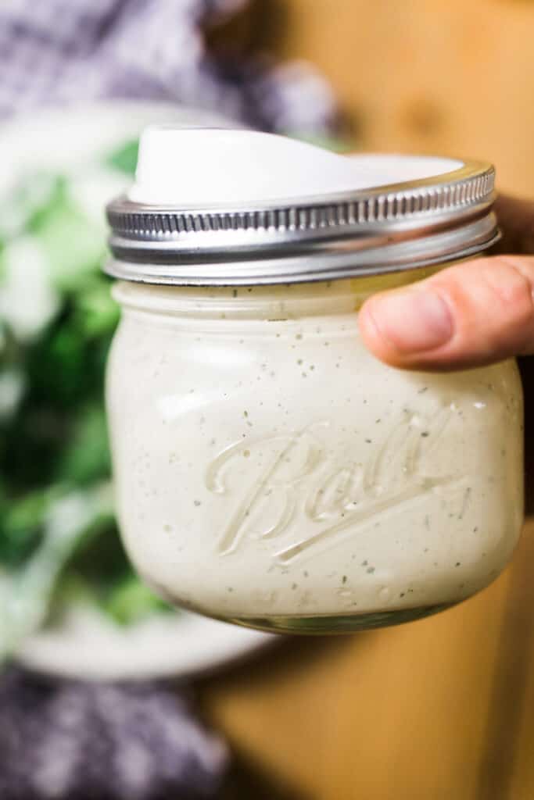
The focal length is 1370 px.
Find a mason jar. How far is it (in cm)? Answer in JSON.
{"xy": [303, 407], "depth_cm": 30.2}
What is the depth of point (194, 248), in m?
0.30
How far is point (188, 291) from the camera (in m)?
0.31
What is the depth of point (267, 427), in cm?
30.5
